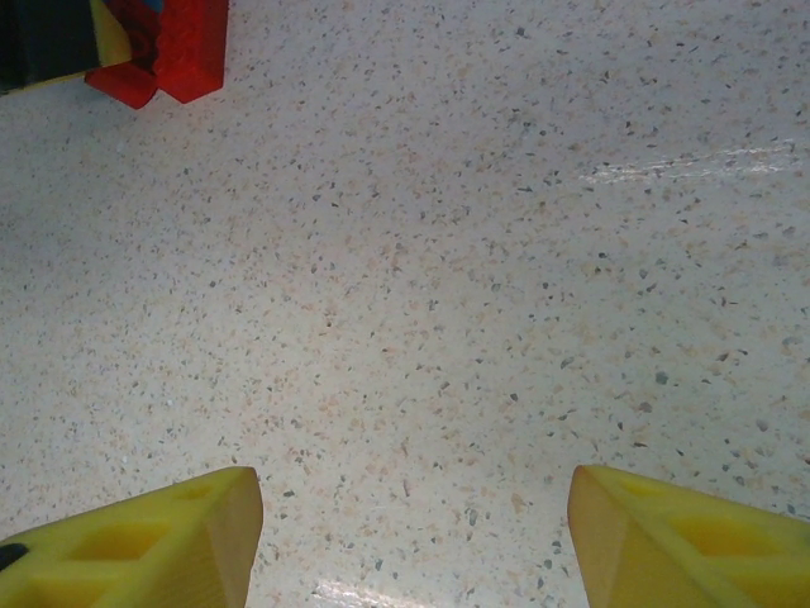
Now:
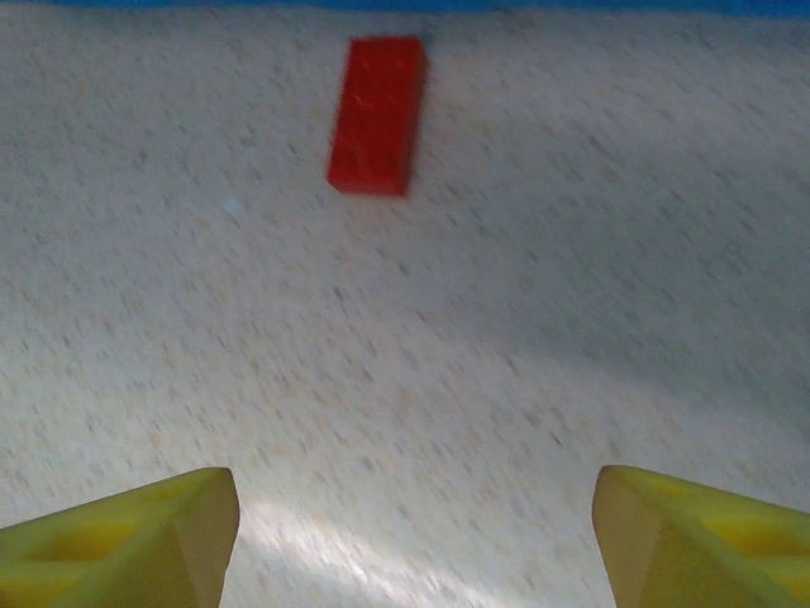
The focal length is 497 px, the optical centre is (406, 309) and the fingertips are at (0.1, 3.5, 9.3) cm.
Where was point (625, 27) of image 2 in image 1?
out of view
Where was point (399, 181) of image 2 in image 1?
[216, 68]
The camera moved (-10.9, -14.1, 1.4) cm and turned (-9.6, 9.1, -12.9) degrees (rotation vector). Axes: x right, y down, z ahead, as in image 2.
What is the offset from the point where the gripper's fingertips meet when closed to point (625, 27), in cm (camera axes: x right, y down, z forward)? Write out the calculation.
In image 1: out of view, so can't triangulate
Depth ≈ 20.0 cm
Right of the camera ≈ 8.9 cm
Down from the camera ≈ -11.5 cm
Offset = (right, down, depth) − fingertips = (8.9, -11.5, 20.0) − (0.1, 3.5, 9.3) = (8.8, -15.0, 10.7) cm
If I closed now, would that point be between the fingertips? no
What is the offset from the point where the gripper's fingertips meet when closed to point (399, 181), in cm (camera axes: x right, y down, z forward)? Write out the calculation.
In image 1: (216, 68)
Lens distortion: small
Without the rotation = (216, 68) rotated by (9.6, -9.1, 12.9) degrees = (173, -124)
Disparity in y = -124 − 181 = -305 px
Pixels from centre = -124 − 309 = -433 px
Depth = (focal length × move down − pixels from centre × move ahead) ÷ disparity = (497 × (-14.1) − (-433) × 1.4) ÷ (-305) = (-7007.7 − (-606.2)) ÷ (-305) = -6401.5 ÷ (-305) = 21.0 cm
Right of the camera = (x − centre x) × depth ÷ focal length = (399 − 406) × 21.0 ÷ 497 = -0.3 cm
Down from the camera = (y − centre y) × depth ÷ focal length = (181 − 309) × 21.0 ÷ 497 = -5.4 cm
Offset = (right, down, depth) − fingertips = (-0.3, -5.4, 21.0) − (0.1, 3.5, 9.3) = (-0.4, -8.9, 11.7) cm
If I closed now, would that point be between the fingertips? no
